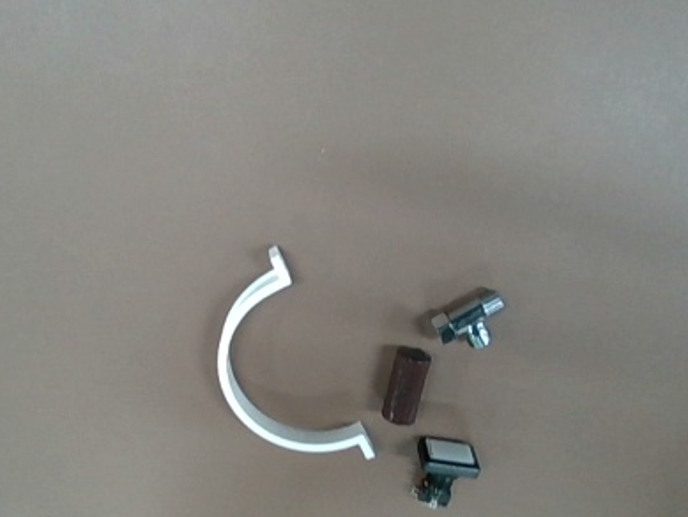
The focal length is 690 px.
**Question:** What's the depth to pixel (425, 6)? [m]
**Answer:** That's 0.507 m.

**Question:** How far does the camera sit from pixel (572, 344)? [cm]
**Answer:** Approximately 59.3 cm.

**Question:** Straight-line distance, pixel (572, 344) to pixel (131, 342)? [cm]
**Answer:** Roughly 37.4 cm in a straight line.

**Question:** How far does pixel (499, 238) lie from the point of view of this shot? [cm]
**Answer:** The camera is 56.1 cm from pixel (499, 238).

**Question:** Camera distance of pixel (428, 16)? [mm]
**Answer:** Estimated at 509 mm.

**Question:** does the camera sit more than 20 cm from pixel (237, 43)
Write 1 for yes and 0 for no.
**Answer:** 1

